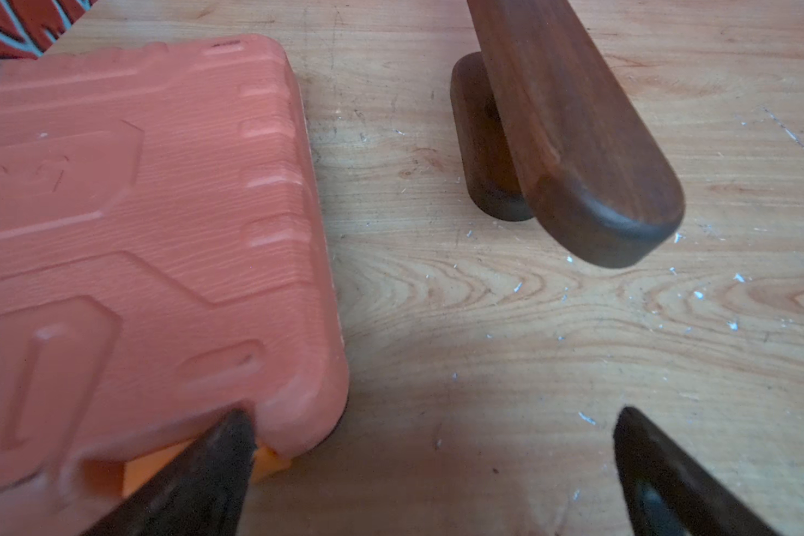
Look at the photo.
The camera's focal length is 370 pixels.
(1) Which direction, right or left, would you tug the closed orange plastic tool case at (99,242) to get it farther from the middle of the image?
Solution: left
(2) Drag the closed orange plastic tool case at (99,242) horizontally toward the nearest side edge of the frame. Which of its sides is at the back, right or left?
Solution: right
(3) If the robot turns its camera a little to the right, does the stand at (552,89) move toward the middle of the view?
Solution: yes
